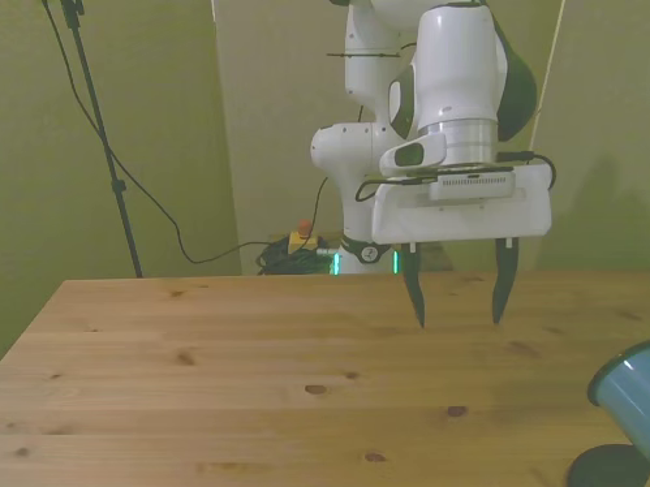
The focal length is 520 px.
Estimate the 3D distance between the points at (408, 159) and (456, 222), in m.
0.089
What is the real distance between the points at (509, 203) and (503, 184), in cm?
2.3
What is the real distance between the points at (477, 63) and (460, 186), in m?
0.126
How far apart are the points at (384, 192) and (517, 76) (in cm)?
23.3
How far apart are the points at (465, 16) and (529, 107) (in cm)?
15.8
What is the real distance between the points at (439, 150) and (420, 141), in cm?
3.6
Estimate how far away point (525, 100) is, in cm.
62.6
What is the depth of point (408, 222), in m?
0.588
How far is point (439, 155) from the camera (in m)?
0.557
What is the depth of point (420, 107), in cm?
58.8
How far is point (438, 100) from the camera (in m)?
0.558
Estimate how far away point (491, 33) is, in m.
0.548
